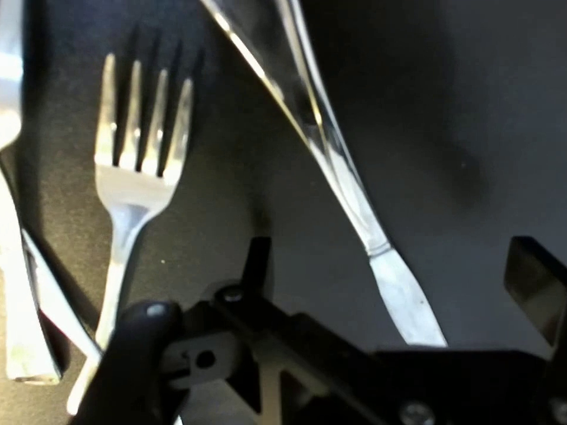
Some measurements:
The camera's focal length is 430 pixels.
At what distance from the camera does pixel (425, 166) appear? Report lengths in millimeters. Depth: 147 mm.
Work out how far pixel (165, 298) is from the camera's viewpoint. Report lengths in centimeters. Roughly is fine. It's roughly 18 cm from the lens.
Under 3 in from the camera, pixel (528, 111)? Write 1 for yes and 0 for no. 0
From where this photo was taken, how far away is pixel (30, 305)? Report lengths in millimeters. It's 170 mm away.
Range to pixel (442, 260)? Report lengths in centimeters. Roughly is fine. Maybe 18 cm.
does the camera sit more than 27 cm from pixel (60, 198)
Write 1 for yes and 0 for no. 0
